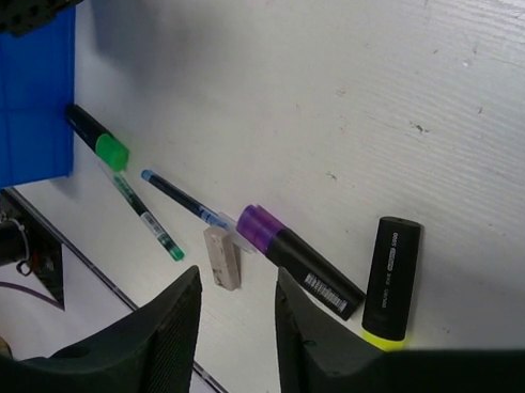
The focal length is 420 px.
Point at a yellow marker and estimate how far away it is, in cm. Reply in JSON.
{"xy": [391, 281], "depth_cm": 24.6}
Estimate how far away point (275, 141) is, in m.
0.29
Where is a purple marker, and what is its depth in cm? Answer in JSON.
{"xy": [304, 265], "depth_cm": 28.5}
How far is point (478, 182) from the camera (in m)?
0.21
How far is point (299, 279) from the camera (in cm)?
29.0
